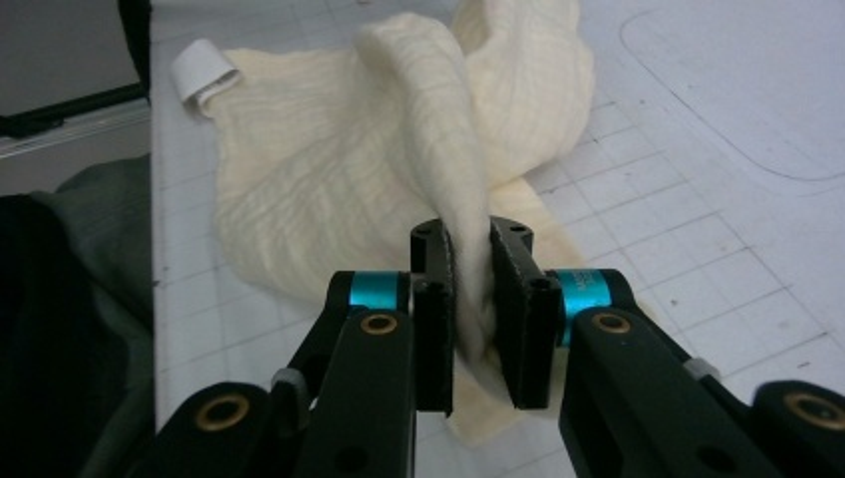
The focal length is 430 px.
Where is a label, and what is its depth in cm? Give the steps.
Position in the image: (202, 74)
Opposite edges: (177, 94), (224, 53)
Size in the image = sqrt((224 - 177)^2 + (94 - 53)^2) = 62 px
True size: about 3.4 cm
Distance from the camera = focal length * true size / size in the image = 430 * 3.4 / 62 = 23.6 cm
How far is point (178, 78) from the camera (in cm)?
24.2
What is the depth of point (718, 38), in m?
0.250
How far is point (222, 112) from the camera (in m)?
0.237
